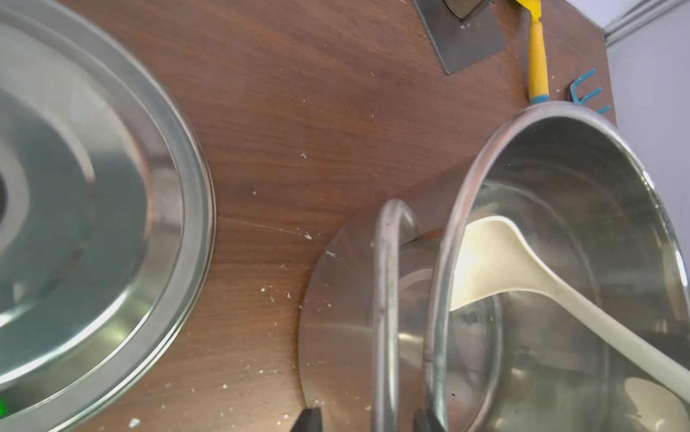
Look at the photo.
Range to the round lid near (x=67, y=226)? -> 20.0cm.
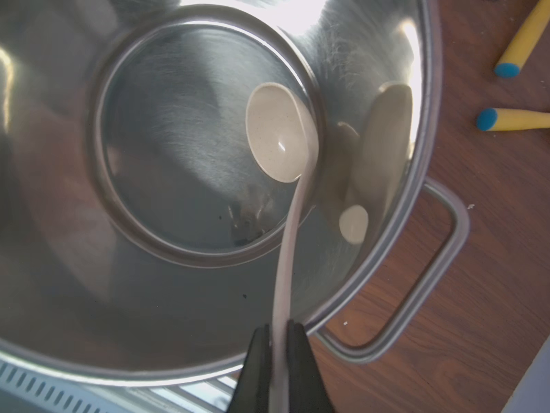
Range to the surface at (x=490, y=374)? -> 33.2cm.
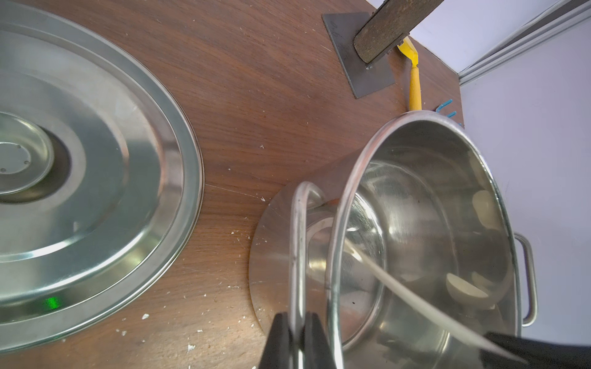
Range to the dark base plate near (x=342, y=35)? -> 40.1cm.
